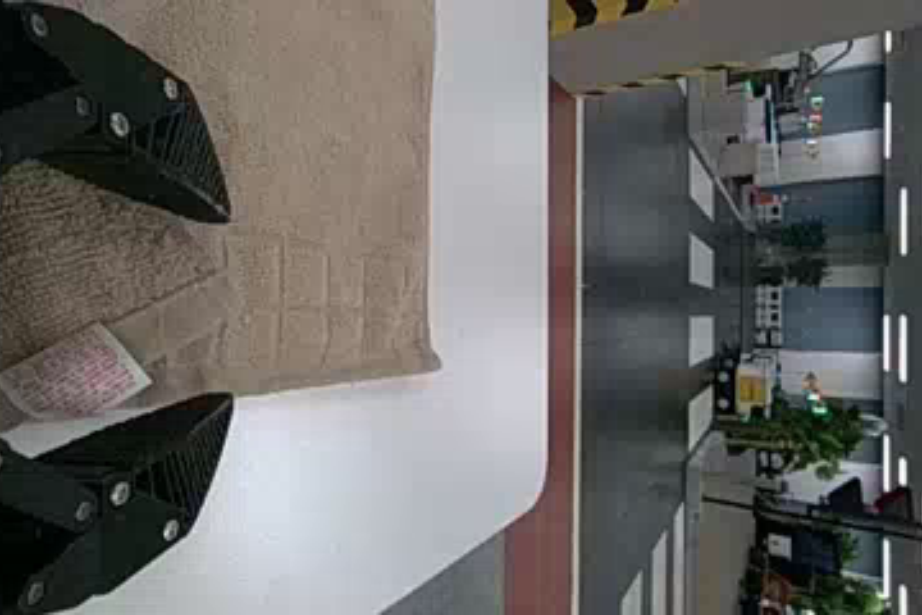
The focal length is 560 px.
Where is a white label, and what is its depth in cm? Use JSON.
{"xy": [78, 375], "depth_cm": 18.8}
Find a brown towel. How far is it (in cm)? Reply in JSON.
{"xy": [316, 167], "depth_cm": 27.6}
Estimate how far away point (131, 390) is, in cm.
20.2
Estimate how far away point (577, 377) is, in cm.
307.6
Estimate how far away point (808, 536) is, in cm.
1101.6
